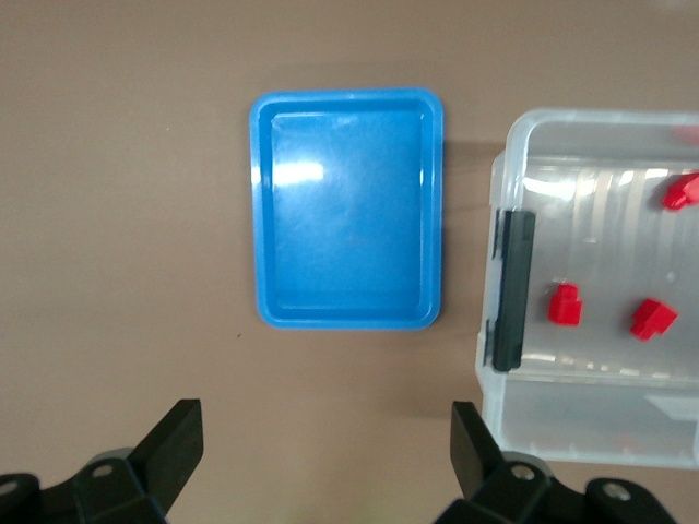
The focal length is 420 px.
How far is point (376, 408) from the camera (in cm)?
66.3
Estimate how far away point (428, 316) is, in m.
0.607
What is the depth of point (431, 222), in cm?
58.9
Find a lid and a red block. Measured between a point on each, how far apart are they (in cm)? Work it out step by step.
Lid: pixel (345, 163), depth ≈ 60.6 cm
Red block: pixel (653, 317), depth ≈ 58.8 cm
Offset across the image ≈ 48.4 cm
Depth offset = 60.6 - 58.8 = 1.8 cm
Distance = √(offset across the image² + depth offset²) = √(48.4² + 1.8²) = 48.4 cm
